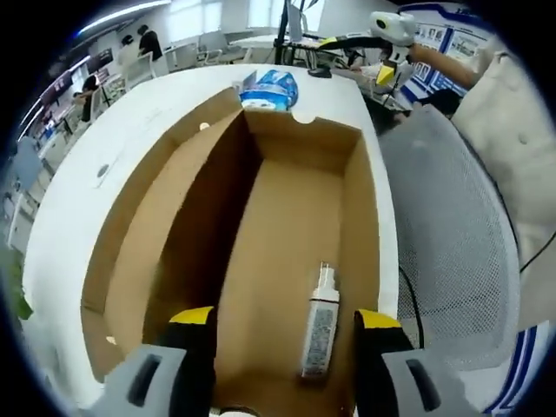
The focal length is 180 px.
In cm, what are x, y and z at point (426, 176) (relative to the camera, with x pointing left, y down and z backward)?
(-24.9, -8.9, -24.5)

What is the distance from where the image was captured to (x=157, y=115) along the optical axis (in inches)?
12.98

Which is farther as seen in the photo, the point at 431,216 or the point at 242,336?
the point at 431,216

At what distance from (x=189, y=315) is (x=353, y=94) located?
2.187ft

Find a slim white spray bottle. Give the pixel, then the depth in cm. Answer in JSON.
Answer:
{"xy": [320, 326], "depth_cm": 14.8}

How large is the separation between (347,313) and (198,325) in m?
0.121

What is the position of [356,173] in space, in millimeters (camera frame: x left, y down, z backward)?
(-83, -63, -199)

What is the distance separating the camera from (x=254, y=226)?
0.216 metres

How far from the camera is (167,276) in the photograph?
0.111 m

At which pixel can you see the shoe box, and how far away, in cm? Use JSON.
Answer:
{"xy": [287, 252], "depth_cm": 20.5}

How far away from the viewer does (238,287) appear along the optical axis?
183 mm

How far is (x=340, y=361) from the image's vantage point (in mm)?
119

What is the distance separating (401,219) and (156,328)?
0.367 meters

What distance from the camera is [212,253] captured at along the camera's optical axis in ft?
0.603

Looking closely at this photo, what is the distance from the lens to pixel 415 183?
0.265m

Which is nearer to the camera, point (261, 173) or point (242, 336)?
point (242, 336)

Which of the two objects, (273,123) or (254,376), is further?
(273,123)

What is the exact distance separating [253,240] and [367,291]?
0.135 meters

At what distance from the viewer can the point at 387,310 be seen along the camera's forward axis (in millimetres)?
186
